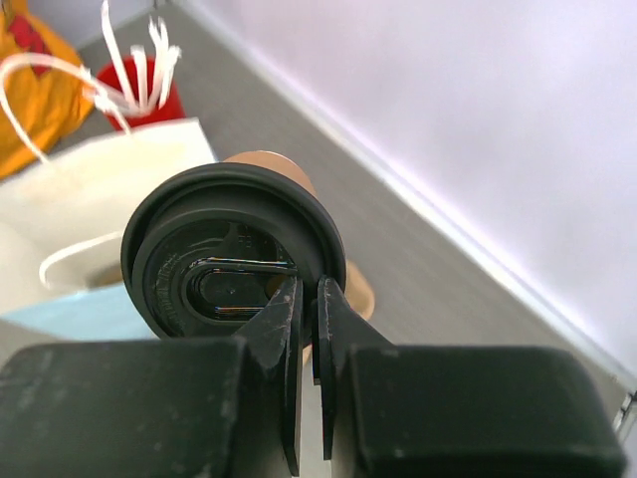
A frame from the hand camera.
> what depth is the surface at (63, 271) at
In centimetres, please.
About 47.0 centimetres.
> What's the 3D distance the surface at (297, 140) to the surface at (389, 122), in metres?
About 0.171 metres.
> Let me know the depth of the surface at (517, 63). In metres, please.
About 0.429 metres.
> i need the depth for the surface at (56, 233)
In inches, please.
About 16.6 inches.
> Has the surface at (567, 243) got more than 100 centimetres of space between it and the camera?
No.
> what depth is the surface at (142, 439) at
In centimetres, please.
About 3.0 centimetres.
